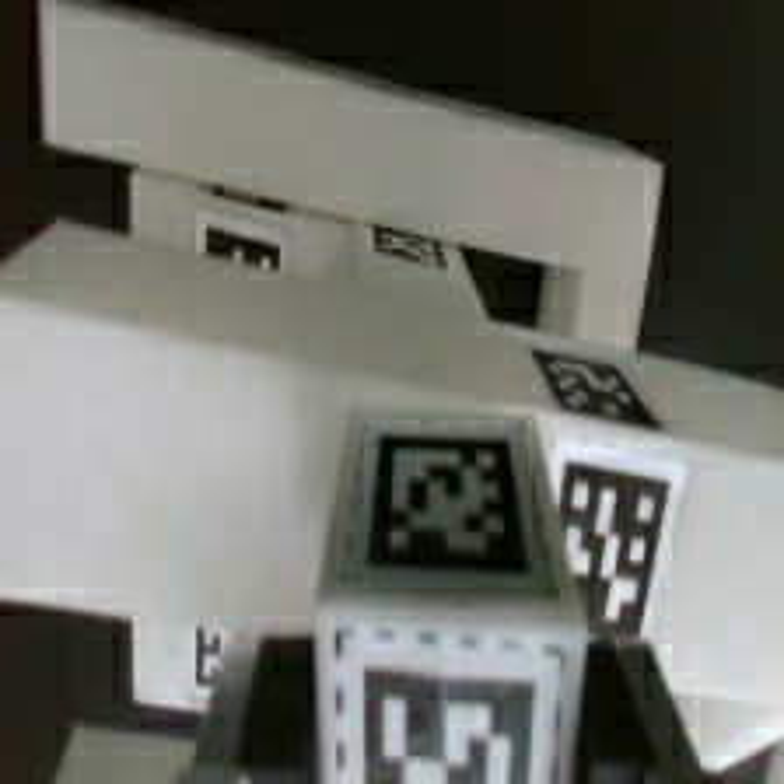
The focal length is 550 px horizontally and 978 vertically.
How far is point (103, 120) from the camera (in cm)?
14.7
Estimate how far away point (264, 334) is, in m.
0.097
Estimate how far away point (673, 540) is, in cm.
10.5
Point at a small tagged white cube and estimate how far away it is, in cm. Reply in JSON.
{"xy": [449, 631], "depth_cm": 6.3}
